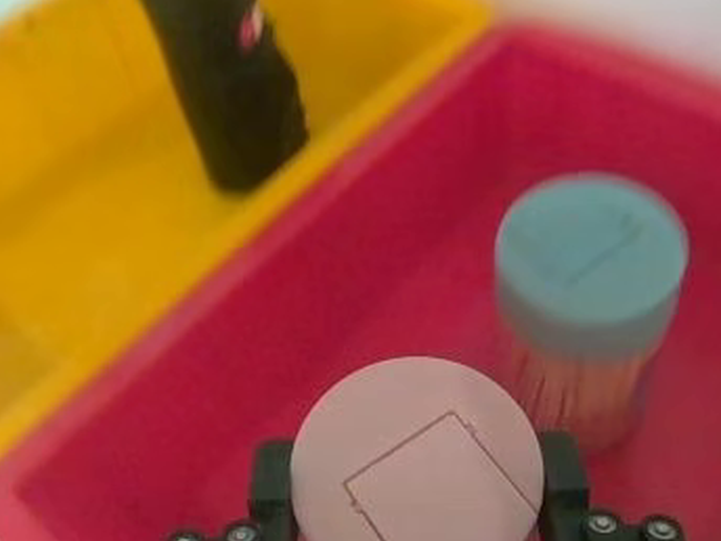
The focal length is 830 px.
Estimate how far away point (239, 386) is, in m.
0.262
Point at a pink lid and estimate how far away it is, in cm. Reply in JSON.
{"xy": [416, 458], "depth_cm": 16.4}
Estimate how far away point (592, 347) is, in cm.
20.8
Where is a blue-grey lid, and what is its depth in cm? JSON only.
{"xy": [594, 248], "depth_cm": 21.2}
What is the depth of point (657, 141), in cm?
28.2
